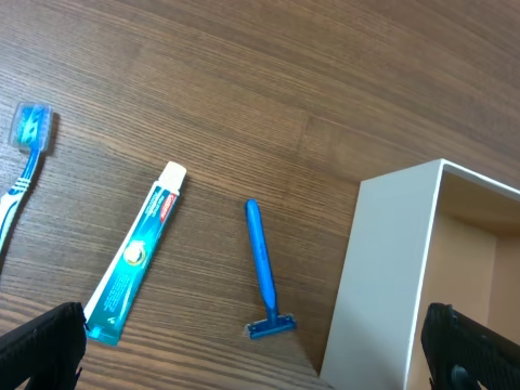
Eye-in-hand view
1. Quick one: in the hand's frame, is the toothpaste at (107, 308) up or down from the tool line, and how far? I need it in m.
Shift 0.115 m down.
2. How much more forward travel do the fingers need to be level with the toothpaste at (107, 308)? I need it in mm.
The toothpaste at (107, 308) is 124 mm ahead.
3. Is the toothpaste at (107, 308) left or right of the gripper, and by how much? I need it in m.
Looks like 0.109 m left.
